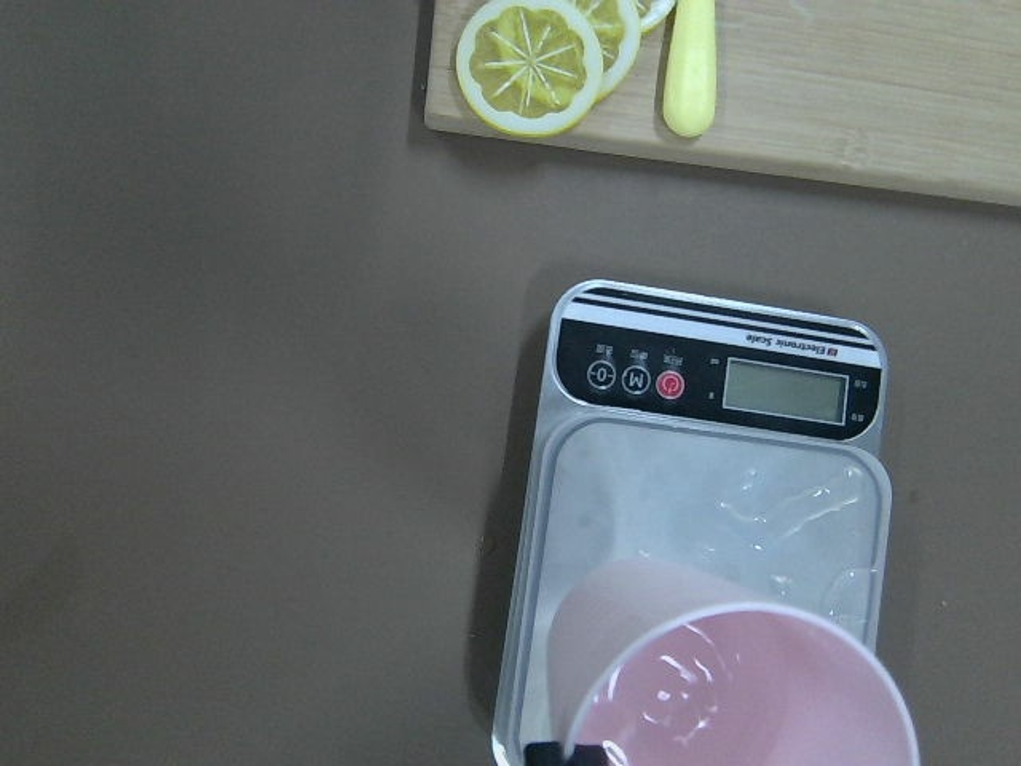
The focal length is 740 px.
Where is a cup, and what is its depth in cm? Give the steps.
Location: (756, 655)
Endpoints: (549, 662), (878, 662)
Size in pixels = 878 − 549 = 329 px
True size ≈ 9.3 cm
Distance = focal length × true size / size in pixels = 740 × 9.3 / 329 = 20.9 cm
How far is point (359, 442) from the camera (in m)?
0.31
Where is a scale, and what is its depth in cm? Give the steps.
Location: (710, 426)
Endpoints: (523, 518), (882, 569)
Size in pixels = √((882 − 523)² + (569 − 518)²) = 363 px
True size ≈ 14.6 cm
Distance = focal length × true size / size in pixels = 740 × 14.6 / 363 = 29.8 cm
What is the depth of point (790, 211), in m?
0.34
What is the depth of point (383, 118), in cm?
31.5
